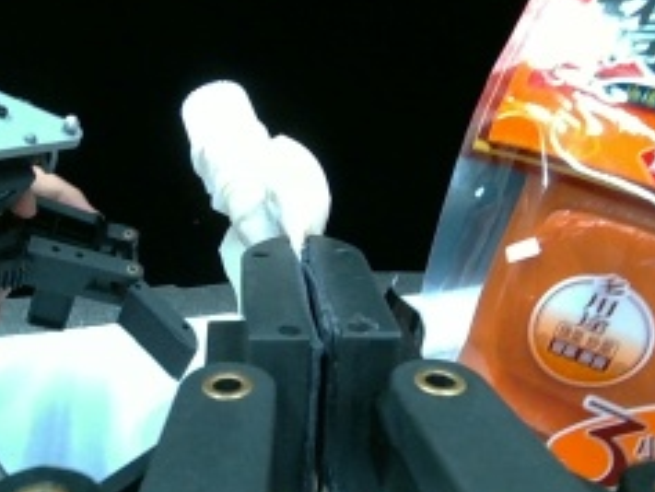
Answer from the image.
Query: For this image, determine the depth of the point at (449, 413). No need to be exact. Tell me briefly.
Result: Approximately 7 centimeters.
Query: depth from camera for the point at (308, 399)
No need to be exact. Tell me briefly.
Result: The depth is 8 centimeters.
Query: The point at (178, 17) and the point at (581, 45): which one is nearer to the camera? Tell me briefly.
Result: It's the point at (581, 45).
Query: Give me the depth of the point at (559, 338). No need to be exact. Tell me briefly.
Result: It's 20 centimeters away.
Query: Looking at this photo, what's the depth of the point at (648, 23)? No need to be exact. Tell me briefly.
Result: The camera is 19 centimeters from the point at (648, 23).
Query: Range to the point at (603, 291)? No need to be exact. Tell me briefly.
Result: About 20 centimeters from the camera.
